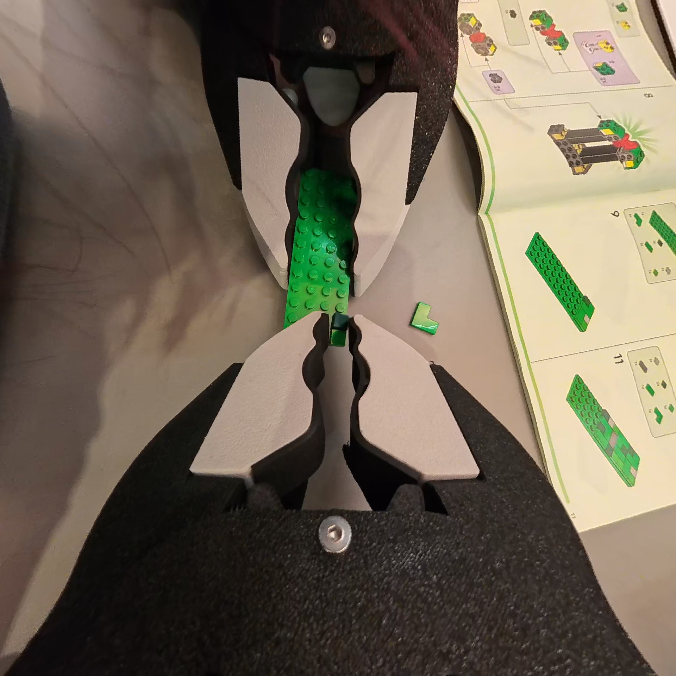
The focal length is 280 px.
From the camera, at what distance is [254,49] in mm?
108

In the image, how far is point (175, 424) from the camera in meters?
0.073

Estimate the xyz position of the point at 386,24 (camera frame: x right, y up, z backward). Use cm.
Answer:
(1.7, 10.9, -9.9)

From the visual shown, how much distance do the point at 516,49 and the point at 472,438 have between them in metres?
0.295

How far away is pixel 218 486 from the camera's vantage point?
2.38 inches

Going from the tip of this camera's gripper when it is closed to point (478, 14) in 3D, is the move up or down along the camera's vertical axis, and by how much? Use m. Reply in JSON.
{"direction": "up", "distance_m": 0.232}

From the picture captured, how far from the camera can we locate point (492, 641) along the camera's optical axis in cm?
3.9

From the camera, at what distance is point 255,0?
98mm

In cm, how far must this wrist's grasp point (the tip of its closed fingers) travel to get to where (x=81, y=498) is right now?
16.3

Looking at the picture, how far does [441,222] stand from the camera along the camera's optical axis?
187 millimetres

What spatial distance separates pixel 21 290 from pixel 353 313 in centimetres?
18.9

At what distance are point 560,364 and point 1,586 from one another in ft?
1.063

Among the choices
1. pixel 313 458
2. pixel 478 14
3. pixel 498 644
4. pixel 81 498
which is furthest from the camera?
pixel 478 14

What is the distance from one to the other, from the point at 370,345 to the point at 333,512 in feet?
0.199

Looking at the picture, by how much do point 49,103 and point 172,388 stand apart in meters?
0.196

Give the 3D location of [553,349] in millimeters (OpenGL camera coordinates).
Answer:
(135, -7, -178)

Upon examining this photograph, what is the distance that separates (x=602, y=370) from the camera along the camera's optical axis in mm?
179

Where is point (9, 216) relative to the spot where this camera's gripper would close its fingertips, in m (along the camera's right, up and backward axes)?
(-0.192, 0.062, -0.022)

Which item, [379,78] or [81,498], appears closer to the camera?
[379,78]

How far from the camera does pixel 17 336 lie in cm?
15.6

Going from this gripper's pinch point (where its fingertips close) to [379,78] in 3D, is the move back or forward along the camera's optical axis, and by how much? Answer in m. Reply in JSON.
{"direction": "back", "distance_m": 0.028}

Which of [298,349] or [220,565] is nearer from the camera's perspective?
[220,565]

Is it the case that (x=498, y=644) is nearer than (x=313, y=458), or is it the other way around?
(x=498, y=644)

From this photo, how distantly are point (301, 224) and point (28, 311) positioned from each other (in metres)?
0.161

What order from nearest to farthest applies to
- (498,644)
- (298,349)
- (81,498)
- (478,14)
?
(498,644) → (298,349) → (81,498) → (478,14)

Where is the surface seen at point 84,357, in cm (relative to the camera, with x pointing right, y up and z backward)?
(-14.1, -1.1, -15.8)

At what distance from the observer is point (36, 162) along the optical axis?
0.562ft
